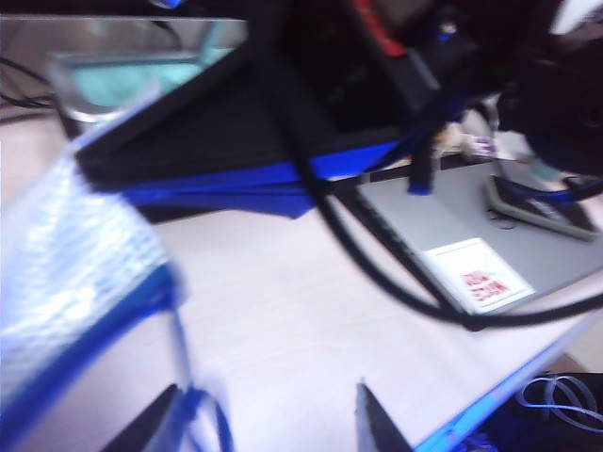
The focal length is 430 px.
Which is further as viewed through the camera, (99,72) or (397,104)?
(99,72)

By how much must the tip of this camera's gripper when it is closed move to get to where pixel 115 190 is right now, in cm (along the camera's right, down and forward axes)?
(-3.8, -4.7, 1.0)

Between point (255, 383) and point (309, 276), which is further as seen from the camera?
point (309, 276)

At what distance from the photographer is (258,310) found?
16.18 inches

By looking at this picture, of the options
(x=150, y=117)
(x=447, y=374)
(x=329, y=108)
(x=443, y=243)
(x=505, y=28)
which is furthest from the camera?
(x=443, y=243)

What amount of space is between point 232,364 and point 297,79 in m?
0.288

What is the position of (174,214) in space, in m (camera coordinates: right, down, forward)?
(-0.150, -0.014, 0.477)

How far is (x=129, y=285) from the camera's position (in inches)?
3.94

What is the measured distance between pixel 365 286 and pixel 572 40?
0.320m

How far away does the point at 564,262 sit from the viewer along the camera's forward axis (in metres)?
0.541

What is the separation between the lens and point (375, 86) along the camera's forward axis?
118mm

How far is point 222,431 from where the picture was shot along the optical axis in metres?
0.320

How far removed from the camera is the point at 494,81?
0.604 ft

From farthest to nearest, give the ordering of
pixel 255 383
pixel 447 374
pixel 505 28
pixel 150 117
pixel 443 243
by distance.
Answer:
pixel 443 243 > pixel 447 374 > pixel 255 383 > pixel 505 28 > pixel 150 117

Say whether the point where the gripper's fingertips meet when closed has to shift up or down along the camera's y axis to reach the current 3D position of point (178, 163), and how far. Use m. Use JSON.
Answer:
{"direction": "up", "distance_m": 0.054}

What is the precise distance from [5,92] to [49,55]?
0.279ft

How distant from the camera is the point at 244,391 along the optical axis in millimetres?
347

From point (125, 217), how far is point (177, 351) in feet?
0.940

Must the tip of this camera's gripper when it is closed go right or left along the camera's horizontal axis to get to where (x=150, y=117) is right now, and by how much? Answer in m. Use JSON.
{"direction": "left", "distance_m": 0.031}

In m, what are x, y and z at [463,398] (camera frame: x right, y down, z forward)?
(0.137, 0.154, 0.385)

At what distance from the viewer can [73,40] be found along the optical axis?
20.23 inches

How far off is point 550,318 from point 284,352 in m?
0.313

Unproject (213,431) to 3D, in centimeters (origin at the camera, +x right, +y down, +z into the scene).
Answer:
(-7.1, 15.2, 31.9)

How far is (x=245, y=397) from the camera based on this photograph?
0.343m

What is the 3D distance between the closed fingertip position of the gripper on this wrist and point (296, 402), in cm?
27.5

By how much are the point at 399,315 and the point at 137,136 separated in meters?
0.382

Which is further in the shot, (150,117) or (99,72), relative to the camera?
(99,72)
